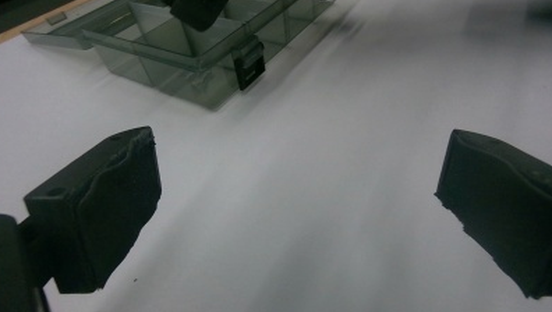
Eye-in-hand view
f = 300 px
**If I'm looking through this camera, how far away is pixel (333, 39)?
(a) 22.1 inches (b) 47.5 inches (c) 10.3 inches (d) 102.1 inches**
c

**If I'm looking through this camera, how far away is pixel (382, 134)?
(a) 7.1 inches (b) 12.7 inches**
a

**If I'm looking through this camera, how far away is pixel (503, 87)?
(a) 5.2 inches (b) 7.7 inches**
b

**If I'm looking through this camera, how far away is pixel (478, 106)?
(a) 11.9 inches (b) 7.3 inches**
b

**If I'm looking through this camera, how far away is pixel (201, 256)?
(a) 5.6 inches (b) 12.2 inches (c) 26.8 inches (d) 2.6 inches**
a

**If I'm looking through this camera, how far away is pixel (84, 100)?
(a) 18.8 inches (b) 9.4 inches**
b

